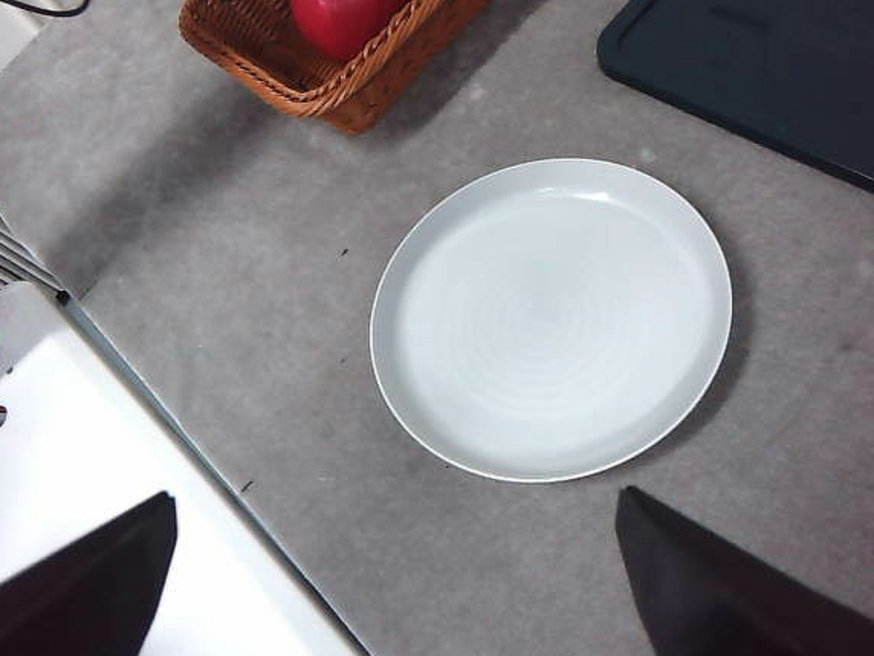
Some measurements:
<question>The white plate: how wide?
A: 20mm
B: 43mm
C: 89mm
D: 186mm</question>
<answer>D</answer>
<question>Estimate depth: the dark tray.
A: 207mm
B: 112mm
C: 383mm
D: 60mm</question>
<answer>C</answer>
